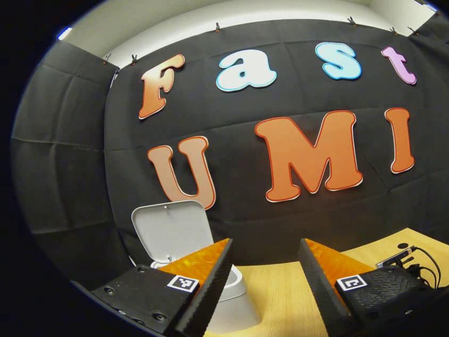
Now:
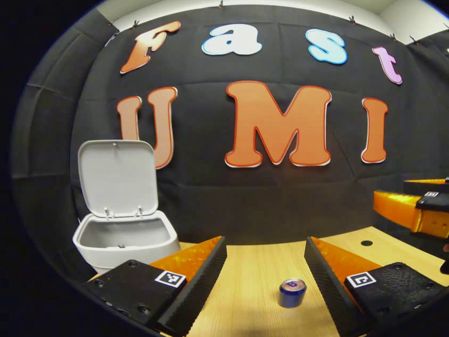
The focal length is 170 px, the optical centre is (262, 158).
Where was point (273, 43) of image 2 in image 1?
[287, 68]
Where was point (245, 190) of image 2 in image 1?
[289, 219]
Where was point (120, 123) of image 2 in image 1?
[155, 171]
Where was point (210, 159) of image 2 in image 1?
[252, 198]
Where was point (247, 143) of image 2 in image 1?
[284, 179]
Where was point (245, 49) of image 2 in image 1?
[260, 79]
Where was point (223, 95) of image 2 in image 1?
[252, 136]
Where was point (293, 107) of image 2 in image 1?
[321, 137]
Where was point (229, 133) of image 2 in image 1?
[266, 172]
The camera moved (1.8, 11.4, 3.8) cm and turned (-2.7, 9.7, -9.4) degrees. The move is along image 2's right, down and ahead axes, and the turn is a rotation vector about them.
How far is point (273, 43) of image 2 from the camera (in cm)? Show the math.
Match in image 1: (287, 68)
Lens distortion: too large to triangulate
Estimated depth: about 54.8 cm
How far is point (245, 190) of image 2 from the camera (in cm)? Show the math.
Match in image 1: (289, 219)
Lens distortion: too large to triangulate
Estimated depth: about 59.3 cm
